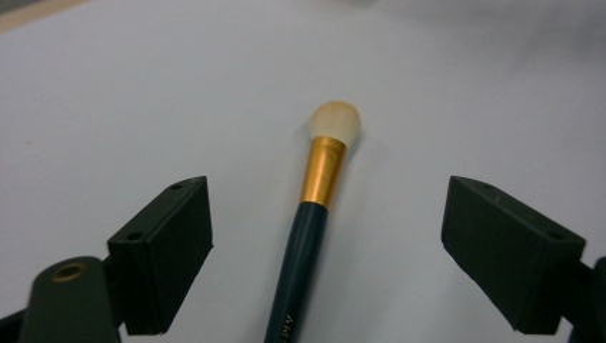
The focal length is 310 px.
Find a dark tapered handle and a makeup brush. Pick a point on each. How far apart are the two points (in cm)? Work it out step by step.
Dark tapered handle: at (303, 246), depth ≈ 15.1 cm
Makeup brush: at (335, 117), depth ≈ 19.9 cm
Gap in the image plane ≈ 7.4 cm
Depth gap = 19.9 - 15.1 = 4.8 cm
Distance = √(gap in the image plane² + depth gap²) = √(7.4² + 4.8²) = 8.8 cm
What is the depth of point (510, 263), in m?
0.074
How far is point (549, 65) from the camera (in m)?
0.276
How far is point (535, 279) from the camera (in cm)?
6.7
